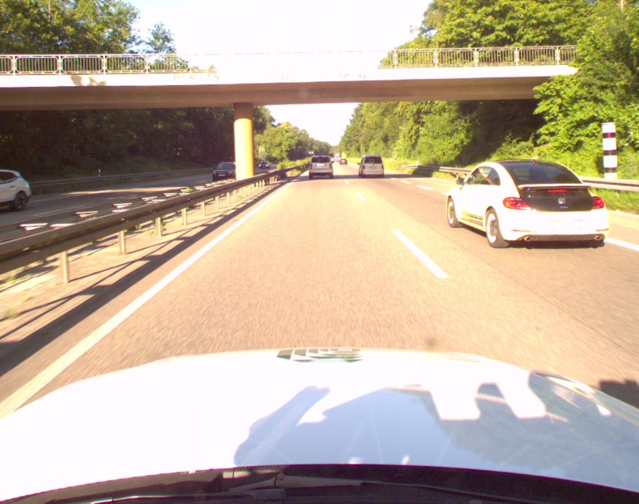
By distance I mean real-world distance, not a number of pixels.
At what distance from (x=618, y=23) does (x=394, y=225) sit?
15.2m

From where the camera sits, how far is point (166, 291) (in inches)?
240

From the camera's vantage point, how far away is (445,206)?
15536 mm

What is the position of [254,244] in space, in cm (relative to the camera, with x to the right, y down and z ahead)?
(-117, -16, 916)

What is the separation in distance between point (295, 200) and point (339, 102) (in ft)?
44.5

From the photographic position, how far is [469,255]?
7.92 m

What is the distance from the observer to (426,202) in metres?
16.8

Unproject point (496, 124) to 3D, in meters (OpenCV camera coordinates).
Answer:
(12.19, -8.68, 34.31)

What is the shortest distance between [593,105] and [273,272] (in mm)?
19787

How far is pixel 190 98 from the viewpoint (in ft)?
85.9

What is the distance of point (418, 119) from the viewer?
196ft

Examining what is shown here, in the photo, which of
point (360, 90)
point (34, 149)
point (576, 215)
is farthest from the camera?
point (34, 149)

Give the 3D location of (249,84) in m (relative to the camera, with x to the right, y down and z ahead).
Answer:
(-3.67, -8.51, 25.01)

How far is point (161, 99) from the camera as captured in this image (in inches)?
1025

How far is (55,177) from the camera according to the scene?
127 feet

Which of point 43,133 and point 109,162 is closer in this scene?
point 43,133

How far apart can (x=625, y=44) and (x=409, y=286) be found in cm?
1833

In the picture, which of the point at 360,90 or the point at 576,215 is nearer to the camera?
the point at 576,215

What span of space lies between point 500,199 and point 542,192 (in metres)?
1.01

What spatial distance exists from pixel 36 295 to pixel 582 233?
7.08 meters

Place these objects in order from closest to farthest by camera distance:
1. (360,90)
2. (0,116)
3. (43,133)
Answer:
(360,90)
(0,116)
(43,133)

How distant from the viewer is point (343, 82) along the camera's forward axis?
25523 millimetres

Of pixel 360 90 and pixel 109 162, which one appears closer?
pixel 360 90
